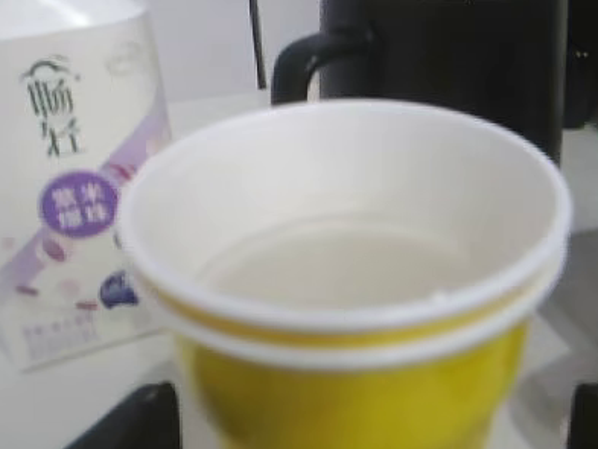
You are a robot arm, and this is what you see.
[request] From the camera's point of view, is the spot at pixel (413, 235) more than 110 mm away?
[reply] Yes
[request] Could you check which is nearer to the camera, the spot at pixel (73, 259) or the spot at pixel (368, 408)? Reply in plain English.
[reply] The spot at pixel (368, 408) is in front.
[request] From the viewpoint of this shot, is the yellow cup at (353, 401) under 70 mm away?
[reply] No
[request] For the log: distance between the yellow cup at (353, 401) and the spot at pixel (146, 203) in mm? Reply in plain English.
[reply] Just about 49 mm.
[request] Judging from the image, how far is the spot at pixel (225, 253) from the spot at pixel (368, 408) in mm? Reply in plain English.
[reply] 50 mm
